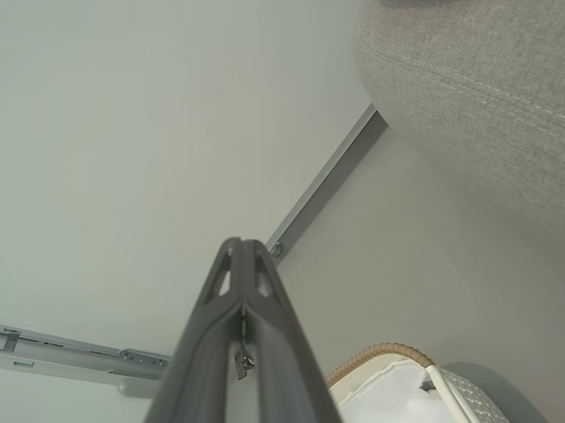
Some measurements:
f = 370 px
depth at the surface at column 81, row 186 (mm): 605
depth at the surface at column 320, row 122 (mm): 687
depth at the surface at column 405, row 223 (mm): 638
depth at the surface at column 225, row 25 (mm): 551
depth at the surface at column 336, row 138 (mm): 716
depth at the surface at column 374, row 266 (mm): 653
